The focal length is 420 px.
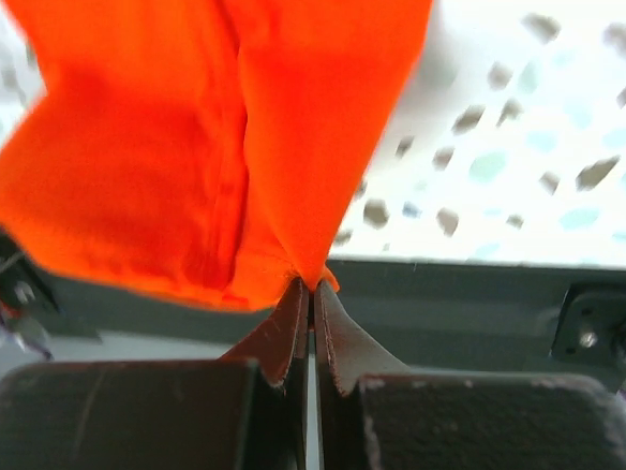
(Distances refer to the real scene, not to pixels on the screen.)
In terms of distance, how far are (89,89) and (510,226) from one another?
0.230 metres

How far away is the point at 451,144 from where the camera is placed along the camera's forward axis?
208 mm

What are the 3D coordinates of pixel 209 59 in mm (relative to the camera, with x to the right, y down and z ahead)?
(-47, -80, 194)

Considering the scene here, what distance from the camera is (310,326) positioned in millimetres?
103

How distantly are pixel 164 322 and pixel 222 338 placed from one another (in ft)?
0.175

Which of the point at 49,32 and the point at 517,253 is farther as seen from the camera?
the point at 517,253

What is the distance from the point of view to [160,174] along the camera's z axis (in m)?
0.203

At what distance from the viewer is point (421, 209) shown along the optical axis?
0.237 m

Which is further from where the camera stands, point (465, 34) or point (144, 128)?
point (144, 128)

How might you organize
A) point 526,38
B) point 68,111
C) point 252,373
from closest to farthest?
point 252,373
point 526,38
point 68,111

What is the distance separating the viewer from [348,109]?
183mm

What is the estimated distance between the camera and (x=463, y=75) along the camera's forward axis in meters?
0.185

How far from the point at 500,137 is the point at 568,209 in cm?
5.8

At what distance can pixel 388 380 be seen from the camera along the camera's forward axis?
0.033 metres

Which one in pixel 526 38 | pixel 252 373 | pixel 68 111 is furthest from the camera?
pixel 68 111

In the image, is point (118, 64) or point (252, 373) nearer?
point (252, 373)

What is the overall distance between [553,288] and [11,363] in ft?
1.951

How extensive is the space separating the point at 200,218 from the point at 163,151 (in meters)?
0.038

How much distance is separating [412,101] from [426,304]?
0.469ft

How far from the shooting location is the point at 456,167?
0.215 m

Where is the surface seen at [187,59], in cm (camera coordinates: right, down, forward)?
(-5.8, -8.1, 19.6)

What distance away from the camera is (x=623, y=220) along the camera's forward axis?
0.704ft

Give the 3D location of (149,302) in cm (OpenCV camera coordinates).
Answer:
(-13.7, 5.6, 35.3)
